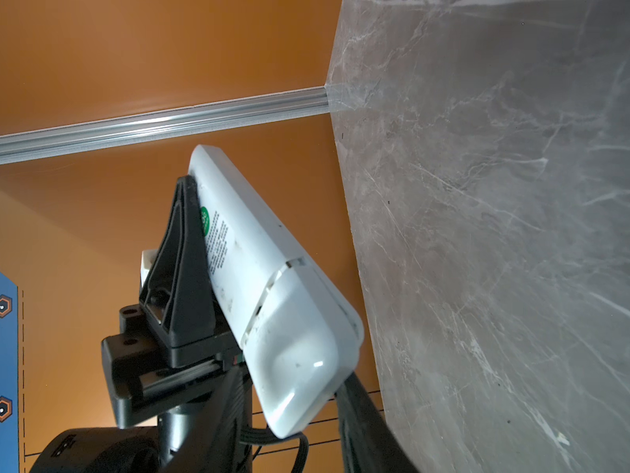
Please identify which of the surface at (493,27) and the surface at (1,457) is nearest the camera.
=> The surface at (493,27)
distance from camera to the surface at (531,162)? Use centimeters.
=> 16.4 centimeters
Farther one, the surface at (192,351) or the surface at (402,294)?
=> The surface at (402,294)
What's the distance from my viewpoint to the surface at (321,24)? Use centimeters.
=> 46.2 centimeters
